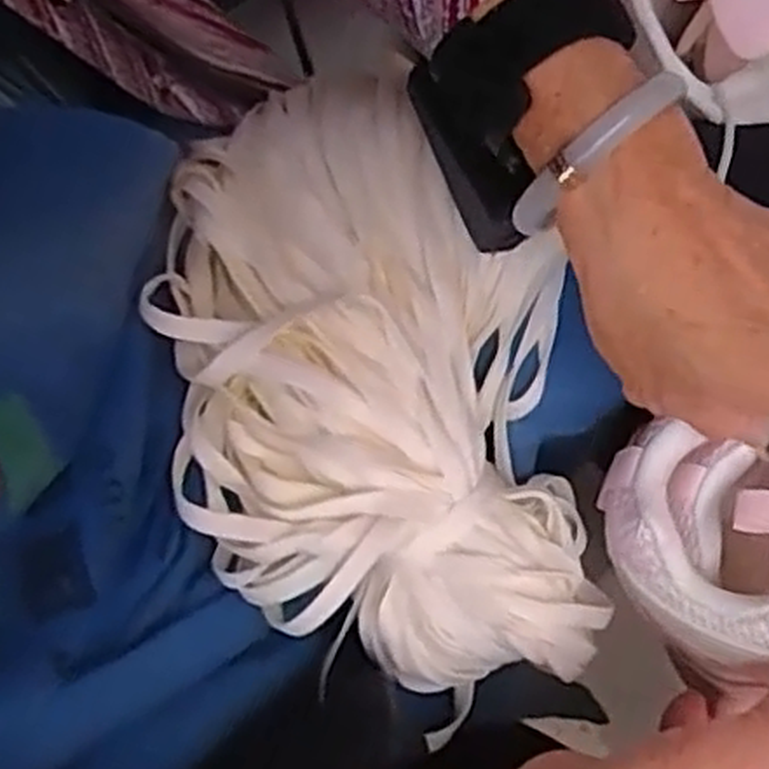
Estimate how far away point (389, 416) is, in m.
0.34
